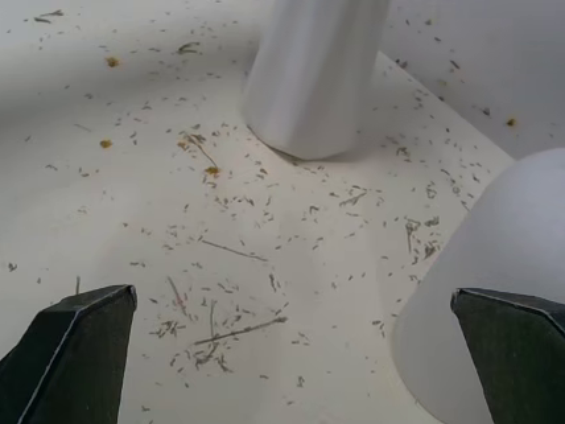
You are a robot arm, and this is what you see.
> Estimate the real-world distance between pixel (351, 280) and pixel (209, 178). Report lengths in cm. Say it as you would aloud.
ten centimetres
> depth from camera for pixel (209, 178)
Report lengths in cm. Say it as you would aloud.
thirty centimetres
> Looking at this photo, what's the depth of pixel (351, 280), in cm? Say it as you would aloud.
twenty-seven centimetres
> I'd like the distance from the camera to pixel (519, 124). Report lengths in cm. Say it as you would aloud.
forty centimetres
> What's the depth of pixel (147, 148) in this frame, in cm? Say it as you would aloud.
thirty-one centimetres
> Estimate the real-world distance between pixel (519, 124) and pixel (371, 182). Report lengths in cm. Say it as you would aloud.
fifteen centimetres
